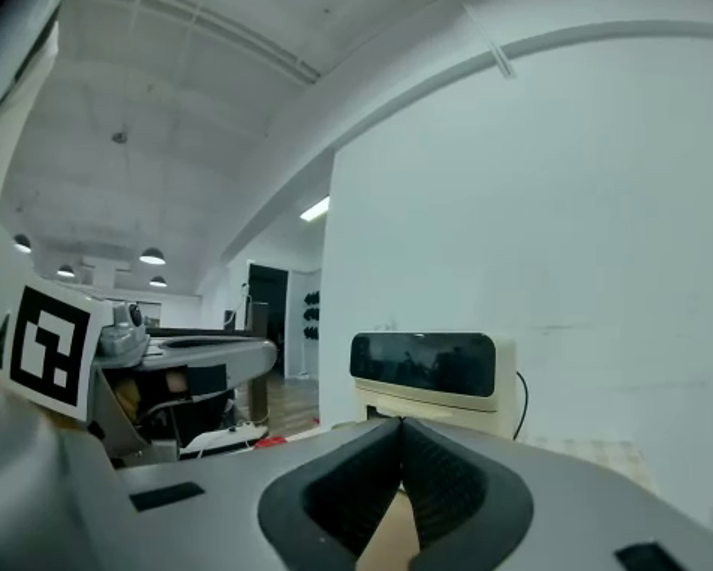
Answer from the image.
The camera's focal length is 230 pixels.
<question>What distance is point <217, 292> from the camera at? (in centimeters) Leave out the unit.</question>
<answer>408.5</answer>
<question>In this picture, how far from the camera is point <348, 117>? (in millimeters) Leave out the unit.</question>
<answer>1203</answer>
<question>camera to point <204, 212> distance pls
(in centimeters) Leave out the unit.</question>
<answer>403.7</answer>
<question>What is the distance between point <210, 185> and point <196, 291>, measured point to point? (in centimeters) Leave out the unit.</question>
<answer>211.5</answer>
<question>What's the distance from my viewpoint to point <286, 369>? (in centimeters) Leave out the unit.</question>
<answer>423.7</answer>
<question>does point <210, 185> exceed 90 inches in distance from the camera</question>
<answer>Yes.</answer>
